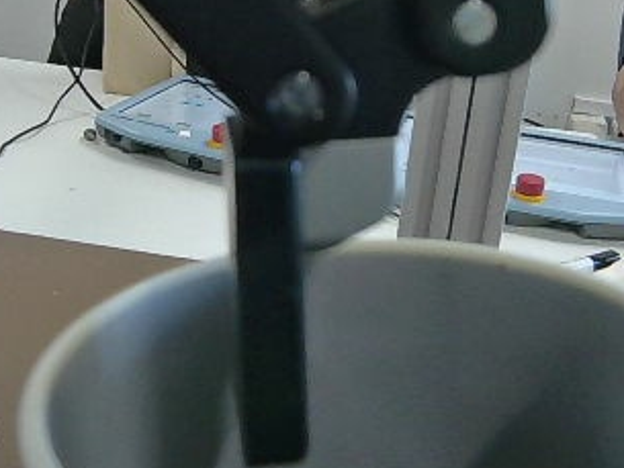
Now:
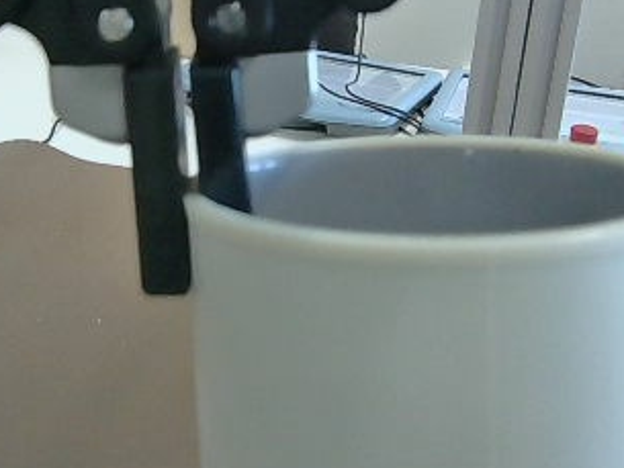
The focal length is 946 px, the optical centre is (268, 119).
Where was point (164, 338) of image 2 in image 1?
hidden
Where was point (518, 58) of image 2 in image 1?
[461, 129]
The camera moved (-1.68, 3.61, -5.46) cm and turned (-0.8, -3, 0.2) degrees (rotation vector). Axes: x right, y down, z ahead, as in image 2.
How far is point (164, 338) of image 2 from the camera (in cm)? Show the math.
In image 1: hidden, so can't triangulate
Depth ≈ 51.5 cm
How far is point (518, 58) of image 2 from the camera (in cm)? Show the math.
In image 1: (461, 129)
Lens distortion: small
Without the rotation = (461, 129) rotated by (0.8, 3, -0.2) degrees = (513, 115)
Parallax in y = 115 − 58 = 57 px
Pixels from centre = 115 − 119 = -4 px
Depth = (focal length × move down − pixels from centre × move ahead) ÷ parallax = (946 × 3.61 − (-4) × (-5.46)) ÷ 57 = (3415.06 − 21.84) ÷ 57 = 3393.22 ÷ 57 = 59.5 cm
